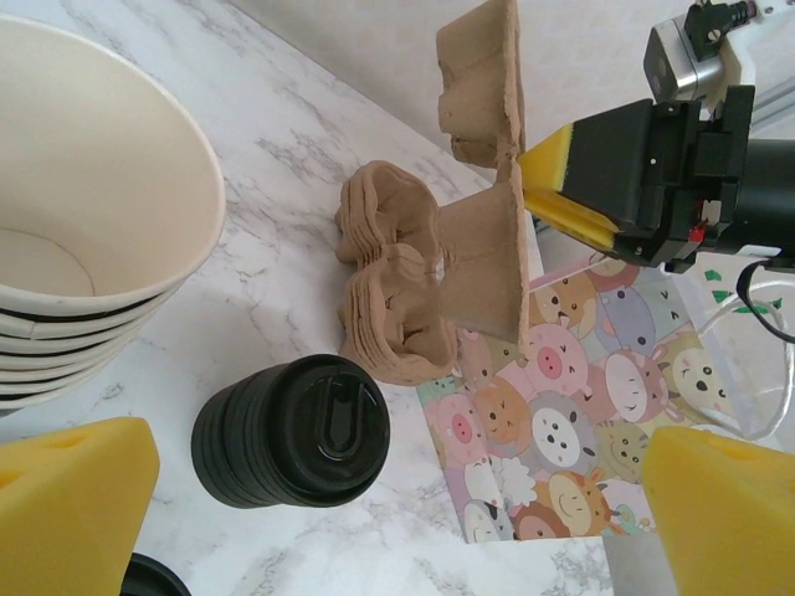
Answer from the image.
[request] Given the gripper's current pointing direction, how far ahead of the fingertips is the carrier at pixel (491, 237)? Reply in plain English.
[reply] The axial distance from the jaws to the carrier at pixel (491, 237) is 15.9 cm.
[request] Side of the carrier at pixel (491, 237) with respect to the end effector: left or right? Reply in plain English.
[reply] Horizontally, the carrier at pixel (491, 237) is offset from the gripper to the right.
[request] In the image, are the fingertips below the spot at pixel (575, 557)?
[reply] No.
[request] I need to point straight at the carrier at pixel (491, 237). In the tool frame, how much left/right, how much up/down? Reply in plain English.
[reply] In gripper coordinates, pointing the fingers straight at the carrier at pixel (491, 237) calls for a shift of 4.4 cm right and 2.2 cm down.
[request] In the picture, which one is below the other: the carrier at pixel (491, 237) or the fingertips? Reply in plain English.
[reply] In the picture, the fingertips are below the carrier at pixel (491, 237).
